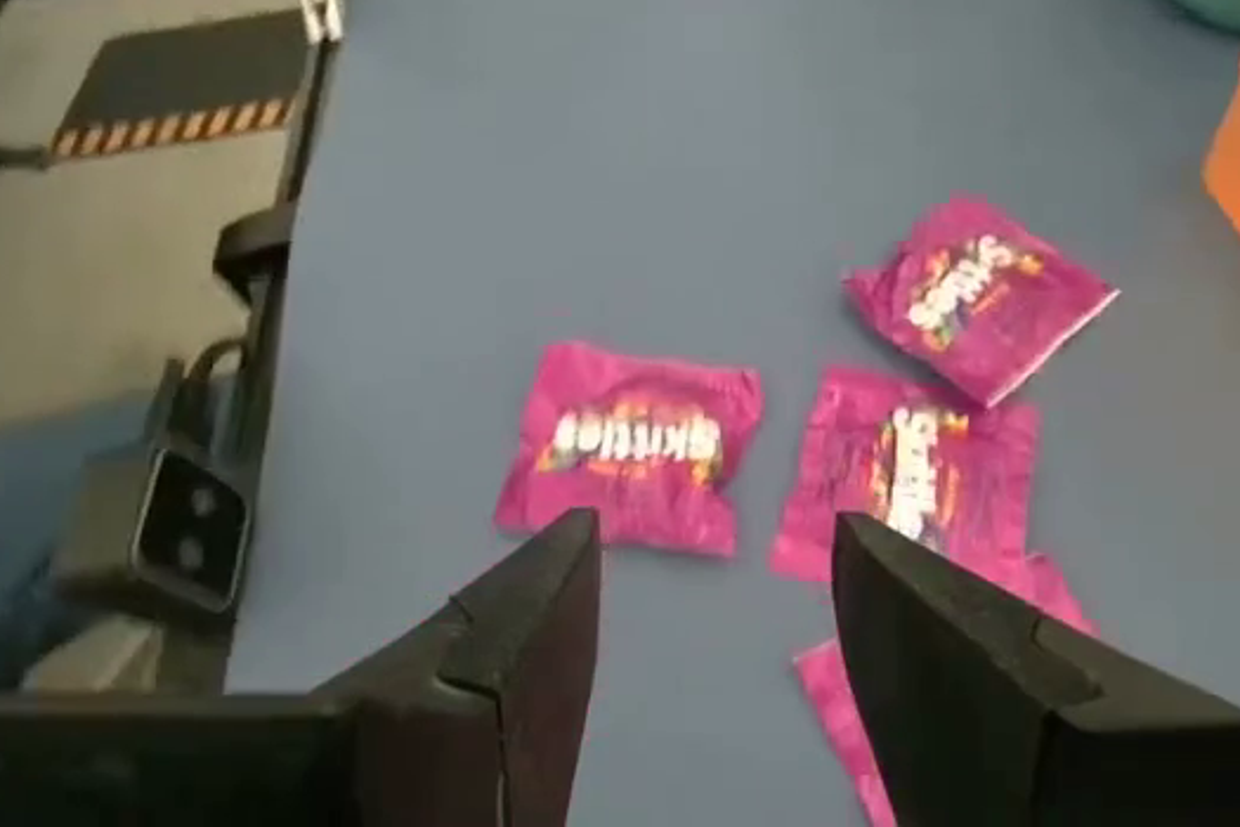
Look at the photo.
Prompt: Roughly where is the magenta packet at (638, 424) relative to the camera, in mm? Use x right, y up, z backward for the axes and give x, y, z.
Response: (-5, -7, -264)

